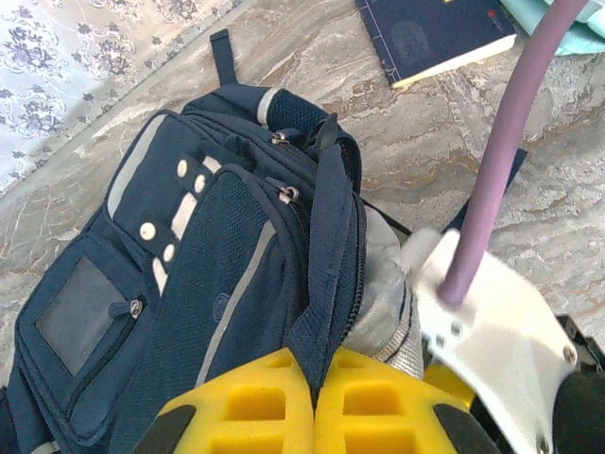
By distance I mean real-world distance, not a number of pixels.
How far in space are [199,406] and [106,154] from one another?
472 mm

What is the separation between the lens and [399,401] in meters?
0.07

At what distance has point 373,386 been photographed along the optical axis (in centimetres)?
7.0

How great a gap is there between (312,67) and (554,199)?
0.946 ft

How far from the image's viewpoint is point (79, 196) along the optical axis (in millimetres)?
449

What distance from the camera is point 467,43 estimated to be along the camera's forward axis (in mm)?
382

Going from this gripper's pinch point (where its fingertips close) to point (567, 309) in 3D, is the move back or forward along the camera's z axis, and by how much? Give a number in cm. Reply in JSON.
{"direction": "forward", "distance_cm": 21.1}

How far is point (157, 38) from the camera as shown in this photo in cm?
48.1

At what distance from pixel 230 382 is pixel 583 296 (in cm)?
34.2

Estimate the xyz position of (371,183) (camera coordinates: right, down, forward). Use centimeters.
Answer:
(7.2, -4.4, 37.5)

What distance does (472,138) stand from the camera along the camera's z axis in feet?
1.20

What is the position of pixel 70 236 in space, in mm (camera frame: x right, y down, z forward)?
(-271, 12, 432)

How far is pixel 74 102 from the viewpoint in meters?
0.47

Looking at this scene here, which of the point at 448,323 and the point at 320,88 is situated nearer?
the point at 448,323

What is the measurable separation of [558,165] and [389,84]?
184 millimetres

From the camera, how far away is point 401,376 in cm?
7.2

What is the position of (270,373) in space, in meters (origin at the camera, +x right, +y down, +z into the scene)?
(-0.006, 0.030, 0.075)

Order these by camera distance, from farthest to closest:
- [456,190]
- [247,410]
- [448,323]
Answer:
1. [456,190]
2. [448,323]
3. [247,410]

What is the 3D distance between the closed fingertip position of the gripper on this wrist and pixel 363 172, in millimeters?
308

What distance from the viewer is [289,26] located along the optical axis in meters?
0.46

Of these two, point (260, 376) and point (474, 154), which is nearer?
point (260, 376)

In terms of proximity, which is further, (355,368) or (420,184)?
(420,184)

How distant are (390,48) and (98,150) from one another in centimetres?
37.3

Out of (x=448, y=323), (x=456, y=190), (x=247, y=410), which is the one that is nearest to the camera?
(x=247, y=410)

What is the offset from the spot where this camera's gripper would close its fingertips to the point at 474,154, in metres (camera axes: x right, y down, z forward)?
(0.168, -0.105, 0.267)

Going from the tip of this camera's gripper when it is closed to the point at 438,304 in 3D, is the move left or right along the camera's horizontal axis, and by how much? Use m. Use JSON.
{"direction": "right", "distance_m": 0.043}

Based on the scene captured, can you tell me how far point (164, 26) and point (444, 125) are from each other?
37.4cm
